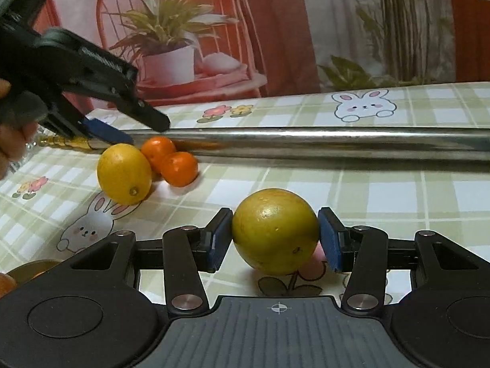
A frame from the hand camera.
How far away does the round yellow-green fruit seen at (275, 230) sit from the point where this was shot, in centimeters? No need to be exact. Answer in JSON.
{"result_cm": 12}

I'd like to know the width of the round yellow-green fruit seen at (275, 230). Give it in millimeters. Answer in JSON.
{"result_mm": 41}

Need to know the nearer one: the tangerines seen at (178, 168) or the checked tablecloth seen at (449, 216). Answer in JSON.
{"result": "checked tablecloth"}

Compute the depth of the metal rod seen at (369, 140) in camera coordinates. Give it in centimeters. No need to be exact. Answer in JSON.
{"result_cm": 23}

